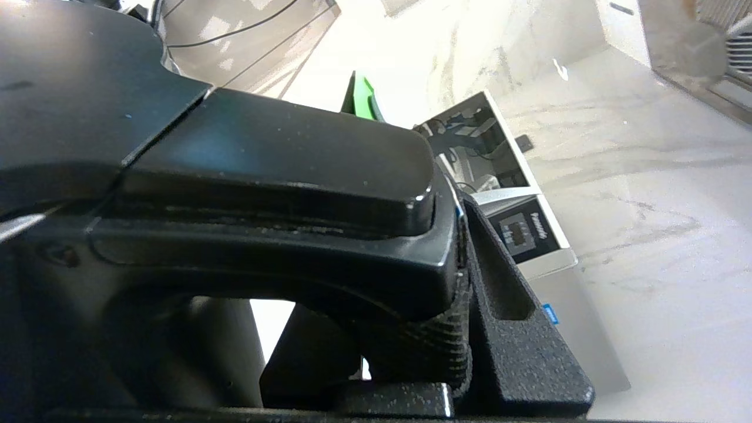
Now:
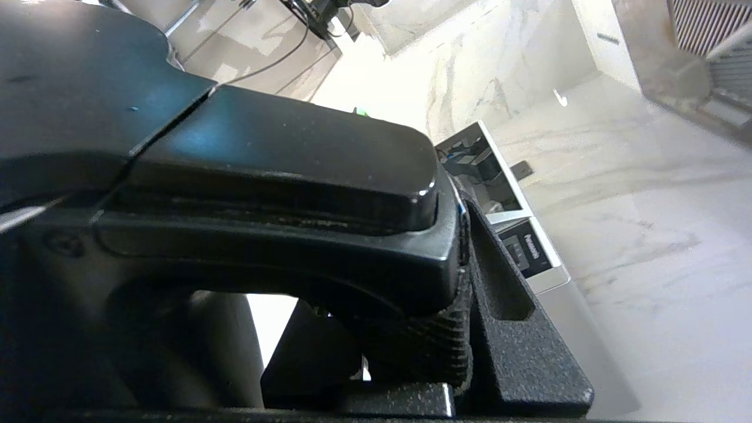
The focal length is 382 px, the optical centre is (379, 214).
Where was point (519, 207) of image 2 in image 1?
[526, 182]
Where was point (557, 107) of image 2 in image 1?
[561, 81]
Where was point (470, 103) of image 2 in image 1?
[473, 72]
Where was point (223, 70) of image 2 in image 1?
[213, 24]
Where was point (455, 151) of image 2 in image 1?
[454, 121]
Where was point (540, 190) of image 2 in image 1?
[539, 166]
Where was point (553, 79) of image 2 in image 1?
[560, 50]
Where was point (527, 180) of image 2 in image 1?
[527, 154]
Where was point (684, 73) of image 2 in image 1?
[699, 49]
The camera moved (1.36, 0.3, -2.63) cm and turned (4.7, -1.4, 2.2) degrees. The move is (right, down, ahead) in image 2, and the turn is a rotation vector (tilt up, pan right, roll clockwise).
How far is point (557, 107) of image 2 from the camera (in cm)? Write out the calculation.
Match in image 1: (561, 81)
Lens distortion: small
With the camera's turn undone = (561, 81) rotated by (-4.7, 1.4, -2.2) degrees = (563, 107)
Parallax in x = 563 - 557 = 6 px, too small to triangulate
Depth ≈ 141.5 cm
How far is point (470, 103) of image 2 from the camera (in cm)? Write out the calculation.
Match in image 1: (473, 72)
Lens distortion: small
With the camera's turn undone = (473, 72) rotated by (-4.7, 1.4, -2.2) degrees = (475, 102)
Parallax in x = 475 - 470 = 5 px, too small to triangulate
Depth ≈ 154.4 cm
